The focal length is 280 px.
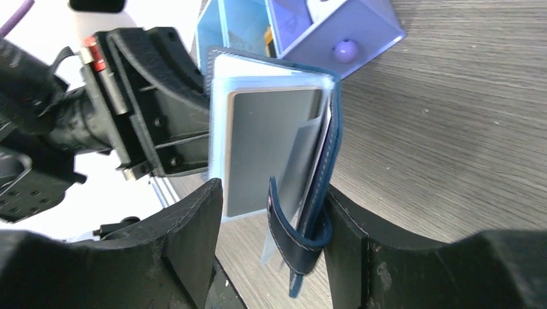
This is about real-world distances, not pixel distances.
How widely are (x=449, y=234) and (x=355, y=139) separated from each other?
0.106 meters

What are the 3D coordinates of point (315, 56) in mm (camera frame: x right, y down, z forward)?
(33, -82, 229)

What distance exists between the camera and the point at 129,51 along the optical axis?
6.56 inches

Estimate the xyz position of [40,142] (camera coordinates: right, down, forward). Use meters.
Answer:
(-0.200, -0.011, 0.235)

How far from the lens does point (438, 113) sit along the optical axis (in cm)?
20.1

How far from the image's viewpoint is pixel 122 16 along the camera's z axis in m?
0.195

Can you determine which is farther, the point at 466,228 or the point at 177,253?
the point at 466,228

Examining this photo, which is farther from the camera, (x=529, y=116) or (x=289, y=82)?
(x=529, y=116)

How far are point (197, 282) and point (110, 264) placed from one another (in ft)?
0.190

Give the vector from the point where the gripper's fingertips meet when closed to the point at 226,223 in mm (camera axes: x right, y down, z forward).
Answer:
(-70, 86, 271)

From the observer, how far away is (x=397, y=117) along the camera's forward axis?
0.737 feet

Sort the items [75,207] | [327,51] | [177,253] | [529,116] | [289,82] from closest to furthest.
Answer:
[177,253] → [289,82] → [529,116] → [327,51] → [75,207]

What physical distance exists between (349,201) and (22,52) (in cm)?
24.4

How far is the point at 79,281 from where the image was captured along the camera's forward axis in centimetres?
4.4

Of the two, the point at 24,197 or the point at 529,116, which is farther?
the point at 24,197

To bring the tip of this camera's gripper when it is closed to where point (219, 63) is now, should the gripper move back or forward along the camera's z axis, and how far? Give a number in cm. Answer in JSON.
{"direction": "forward", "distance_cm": 1.9}

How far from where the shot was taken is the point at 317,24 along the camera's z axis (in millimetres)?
196

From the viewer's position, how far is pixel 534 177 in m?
0.159

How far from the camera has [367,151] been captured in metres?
0.244

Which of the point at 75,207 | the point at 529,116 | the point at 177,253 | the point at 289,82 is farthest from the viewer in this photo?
the point at 75,207

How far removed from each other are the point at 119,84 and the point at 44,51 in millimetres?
493

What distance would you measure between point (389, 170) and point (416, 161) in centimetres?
2.3

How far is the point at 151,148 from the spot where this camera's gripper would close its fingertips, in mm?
92

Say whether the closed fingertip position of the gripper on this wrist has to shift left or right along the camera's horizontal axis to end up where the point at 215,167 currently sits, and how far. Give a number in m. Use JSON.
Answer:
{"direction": "left", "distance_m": 0.028}

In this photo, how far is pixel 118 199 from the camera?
719 millimetres

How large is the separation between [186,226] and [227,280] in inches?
14.34

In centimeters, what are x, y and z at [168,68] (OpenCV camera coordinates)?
(-7.1, -5.8, 18.4)
